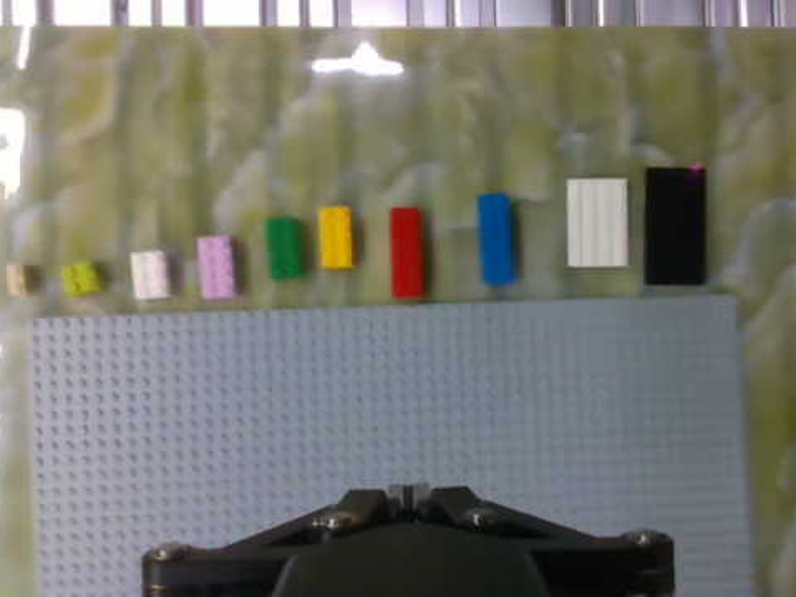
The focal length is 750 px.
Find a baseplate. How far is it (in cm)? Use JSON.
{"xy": [216, 417], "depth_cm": 40.0}
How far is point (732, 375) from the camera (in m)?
0.410
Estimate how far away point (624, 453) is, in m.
0.405
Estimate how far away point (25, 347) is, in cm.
39.9
